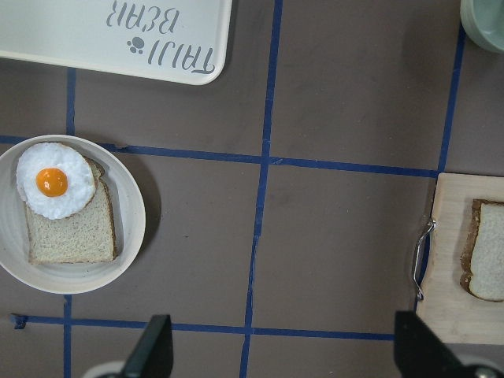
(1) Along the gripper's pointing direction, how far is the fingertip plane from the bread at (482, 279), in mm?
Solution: approximately 322 mm
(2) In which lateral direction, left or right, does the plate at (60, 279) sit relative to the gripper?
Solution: left
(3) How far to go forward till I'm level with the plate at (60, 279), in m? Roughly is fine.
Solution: approximately 0.30 m
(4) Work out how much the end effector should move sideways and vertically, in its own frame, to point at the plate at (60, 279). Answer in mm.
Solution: left 263 mm; down 87 mm
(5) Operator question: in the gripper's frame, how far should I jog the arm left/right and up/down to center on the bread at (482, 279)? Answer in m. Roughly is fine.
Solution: right 0.30 m; down 0.10 m
